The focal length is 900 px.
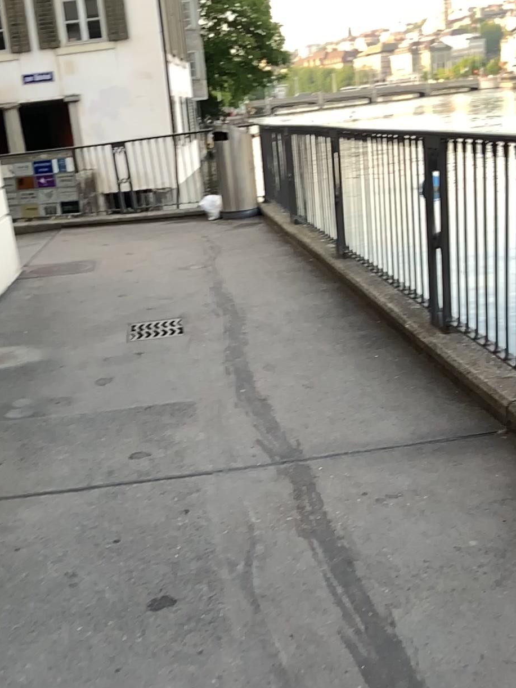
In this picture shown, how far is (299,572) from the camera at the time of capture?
8.91ft

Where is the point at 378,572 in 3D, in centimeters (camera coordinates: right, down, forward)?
(36, 68, 267)

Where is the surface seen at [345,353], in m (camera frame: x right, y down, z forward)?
(0.47, 0.05, 4.91)

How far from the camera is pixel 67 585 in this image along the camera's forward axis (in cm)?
275

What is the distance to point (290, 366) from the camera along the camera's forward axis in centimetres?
478

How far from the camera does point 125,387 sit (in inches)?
186

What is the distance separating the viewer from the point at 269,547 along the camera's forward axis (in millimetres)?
2891

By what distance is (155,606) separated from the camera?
8.51ft

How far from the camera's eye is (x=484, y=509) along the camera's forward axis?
300 centimetres

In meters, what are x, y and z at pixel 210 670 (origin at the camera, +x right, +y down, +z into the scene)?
(-0.12, 0.84, 2.27)

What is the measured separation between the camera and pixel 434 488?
10.5 feet

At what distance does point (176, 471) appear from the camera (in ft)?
11.7
